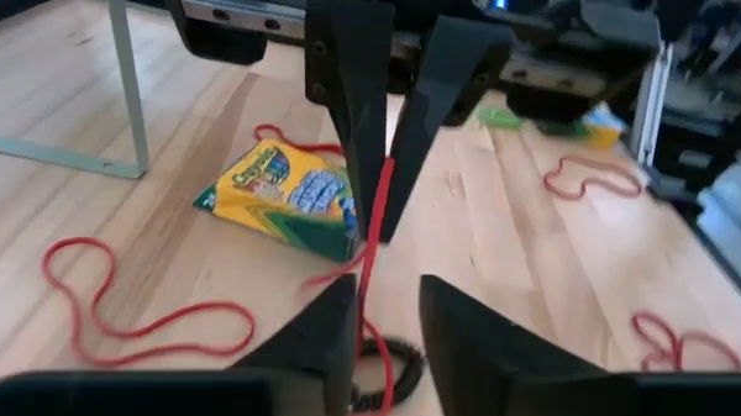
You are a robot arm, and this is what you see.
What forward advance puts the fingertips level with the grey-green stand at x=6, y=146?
18.4 cm
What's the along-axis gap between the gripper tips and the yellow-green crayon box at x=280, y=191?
16.6 cm
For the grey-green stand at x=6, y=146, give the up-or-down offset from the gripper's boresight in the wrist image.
up 1.3 cm
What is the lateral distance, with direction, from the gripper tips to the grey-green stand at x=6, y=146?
left 25.6 cm
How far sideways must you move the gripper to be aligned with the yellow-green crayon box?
left 6.0 cm
